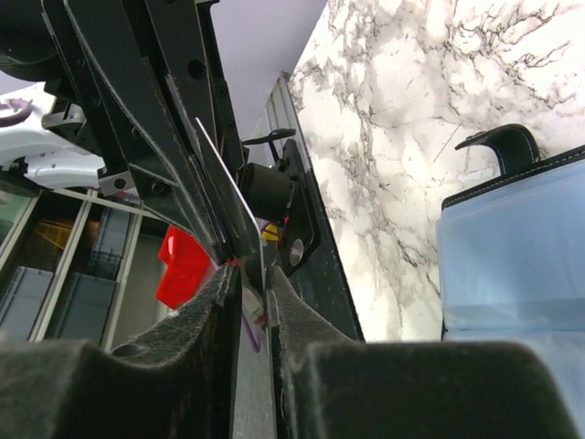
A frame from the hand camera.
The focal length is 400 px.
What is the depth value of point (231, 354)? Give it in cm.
Estimated at 11.4 centimeters.
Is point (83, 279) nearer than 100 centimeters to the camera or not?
no
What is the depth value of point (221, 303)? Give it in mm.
Close to 103 millimeters.
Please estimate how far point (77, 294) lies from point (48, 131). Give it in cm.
About 228.0 centimeters apart.
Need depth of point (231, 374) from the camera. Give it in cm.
Roughly 11.5 centimeters.
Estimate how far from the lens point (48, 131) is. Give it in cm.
About 32.1 centimeters from the camera.
